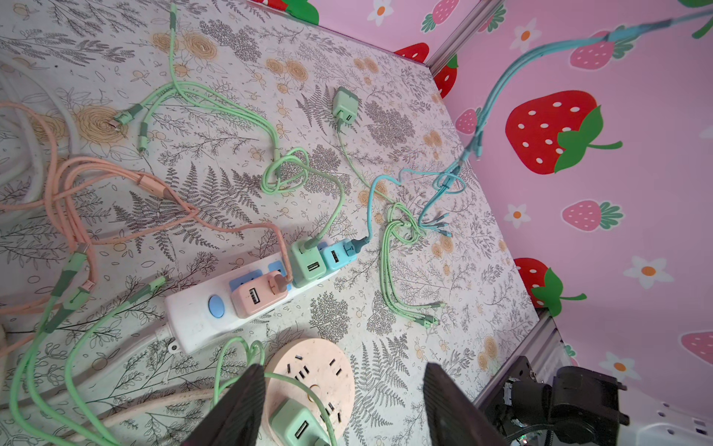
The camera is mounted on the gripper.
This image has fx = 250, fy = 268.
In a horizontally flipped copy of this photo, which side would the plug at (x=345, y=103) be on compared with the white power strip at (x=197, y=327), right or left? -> left
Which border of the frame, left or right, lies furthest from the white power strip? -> right
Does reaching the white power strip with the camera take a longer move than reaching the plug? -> no
